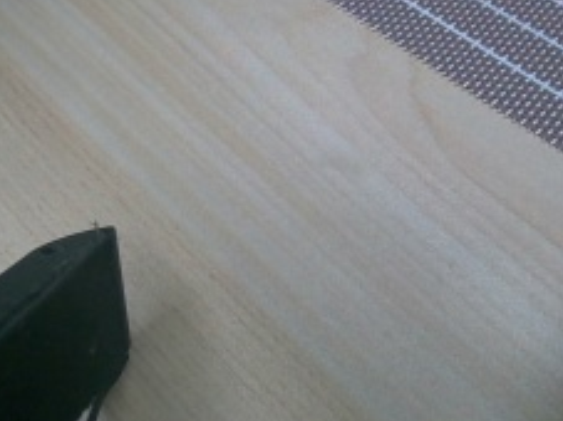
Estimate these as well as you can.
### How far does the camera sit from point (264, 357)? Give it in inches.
3.8 inches

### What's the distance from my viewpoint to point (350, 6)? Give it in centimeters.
13.1 centimeters

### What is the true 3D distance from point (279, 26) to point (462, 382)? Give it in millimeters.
90 millimeters

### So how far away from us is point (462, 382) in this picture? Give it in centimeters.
9.0 centimeters

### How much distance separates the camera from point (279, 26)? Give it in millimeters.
130 millimeters

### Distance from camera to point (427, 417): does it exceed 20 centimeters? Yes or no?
No

